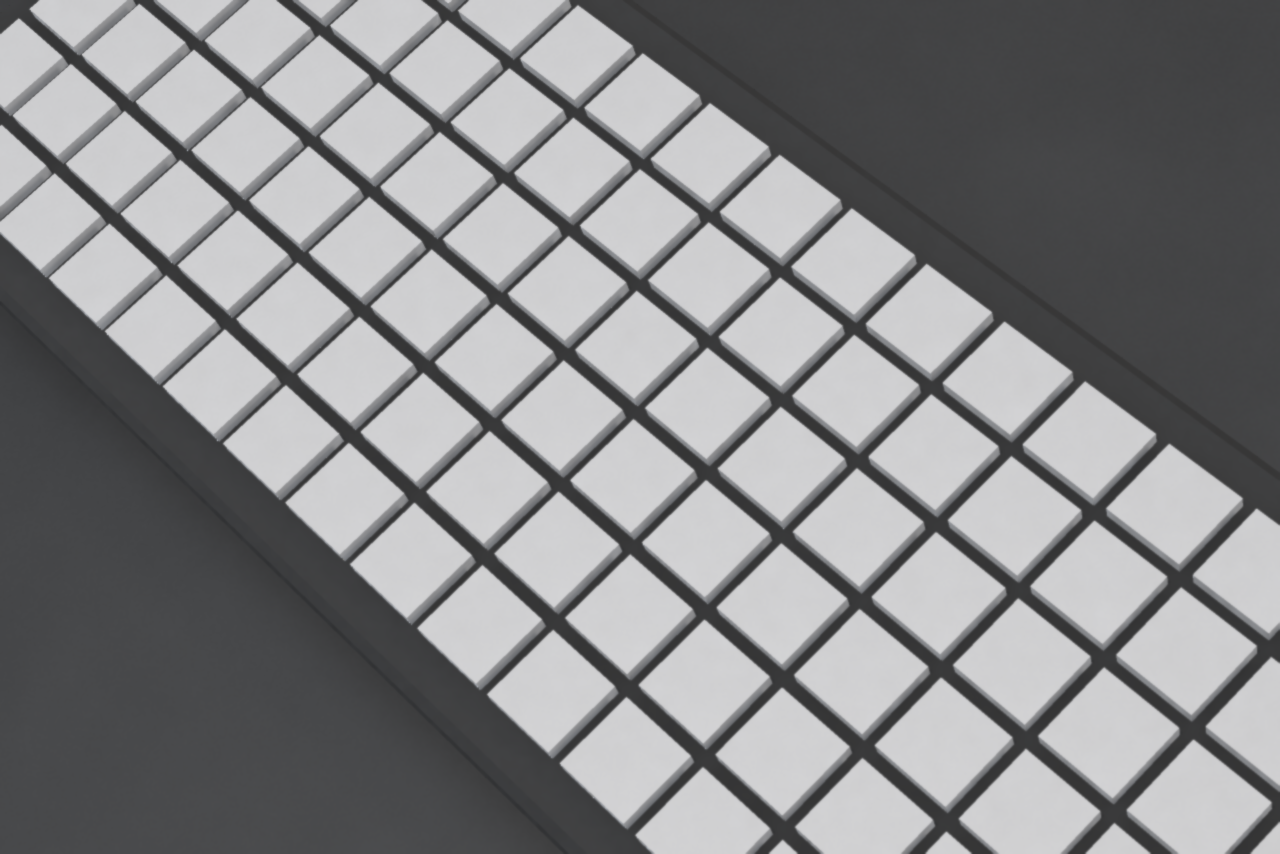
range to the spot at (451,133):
51.6 cm.
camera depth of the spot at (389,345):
49.2 cm.
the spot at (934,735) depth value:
43.4 cm.
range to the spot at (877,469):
46.2 cm.
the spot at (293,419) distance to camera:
48.9 cm.
